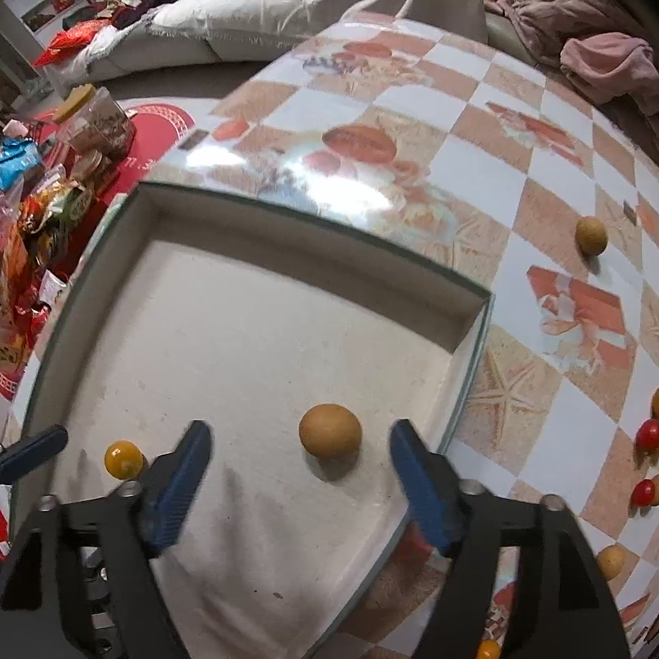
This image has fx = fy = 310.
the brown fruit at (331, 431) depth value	12 centimeters
